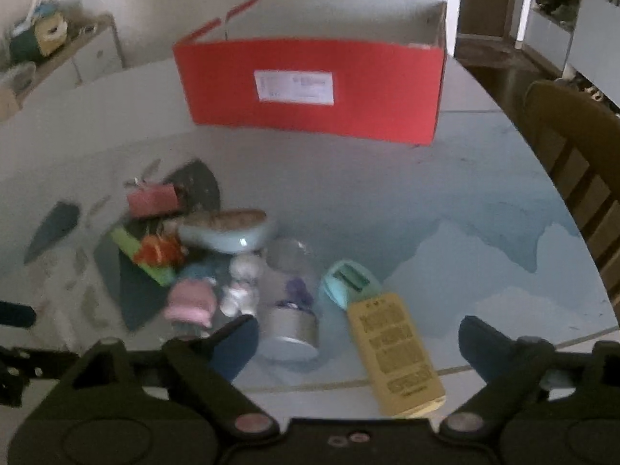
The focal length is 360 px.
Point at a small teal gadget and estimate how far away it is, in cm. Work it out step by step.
Pixel: (351, 286)
Edges: (331, 299), (368, 270)
Size in pixels = sqrt((368 - 331)^2 + (299 - 270)^2) = 47 px
Actual size: about 2.9 cm
Depth = focal length * actual size / size in pixels = 360 * 2.9 / 47 = 22.2 cm
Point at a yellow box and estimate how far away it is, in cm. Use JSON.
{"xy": [396, 355], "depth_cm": 17.2}
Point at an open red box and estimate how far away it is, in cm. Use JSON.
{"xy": [310, 85], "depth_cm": 30.6}
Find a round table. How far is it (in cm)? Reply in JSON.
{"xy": [489, 176], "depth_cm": 30.9}
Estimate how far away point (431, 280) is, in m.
0.24
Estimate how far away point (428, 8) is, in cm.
39.3
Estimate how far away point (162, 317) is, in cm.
21.5
